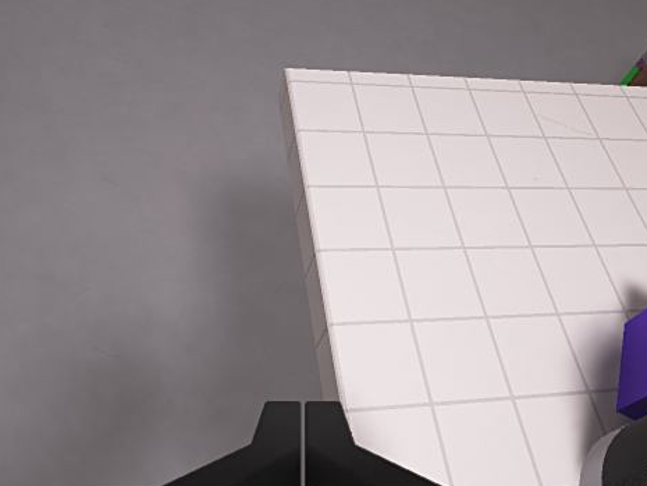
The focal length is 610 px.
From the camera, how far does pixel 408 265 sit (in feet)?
0.924

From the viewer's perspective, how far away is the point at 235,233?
1310 millimetres

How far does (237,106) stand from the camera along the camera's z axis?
1.508 m

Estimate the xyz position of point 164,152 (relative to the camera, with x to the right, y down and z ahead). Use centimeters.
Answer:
(-36.6, -20.9, 138.3)

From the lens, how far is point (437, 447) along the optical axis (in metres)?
0.239

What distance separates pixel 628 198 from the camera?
33.7 cm

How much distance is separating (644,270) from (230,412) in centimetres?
90.9

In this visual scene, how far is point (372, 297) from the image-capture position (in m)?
0.268

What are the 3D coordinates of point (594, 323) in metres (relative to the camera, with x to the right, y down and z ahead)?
(0.124, 0.037, 0.287)

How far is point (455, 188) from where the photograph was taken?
1.028 ft

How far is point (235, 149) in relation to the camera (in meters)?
1.433

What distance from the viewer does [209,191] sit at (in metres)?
1.353

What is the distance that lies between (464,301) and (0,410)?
3.264 feet

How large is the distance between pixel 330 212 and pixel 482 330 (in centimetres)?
8.6

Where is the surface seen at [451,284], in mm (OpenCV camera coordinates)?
(58, 19, 281)
